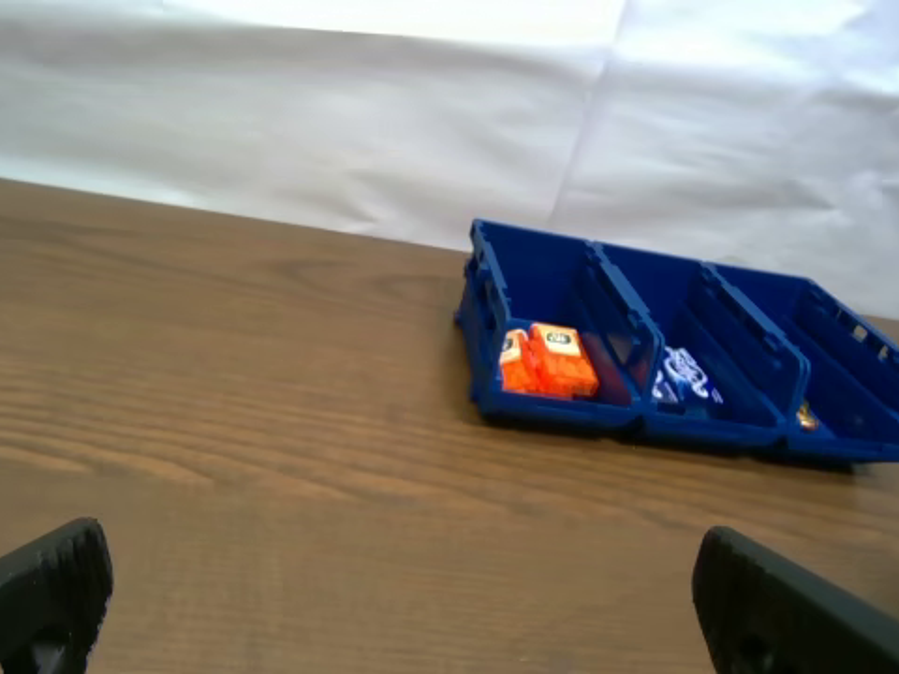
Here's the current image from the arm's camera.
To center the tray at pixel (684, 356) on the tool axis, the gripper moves 198 mm to the right and 139 mm down.
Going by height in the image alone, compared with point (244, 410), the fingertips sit lower.
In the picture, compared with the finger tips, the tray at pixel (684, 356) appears higher.
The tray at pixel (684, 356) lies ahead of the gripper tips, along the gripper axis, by 339 mm.
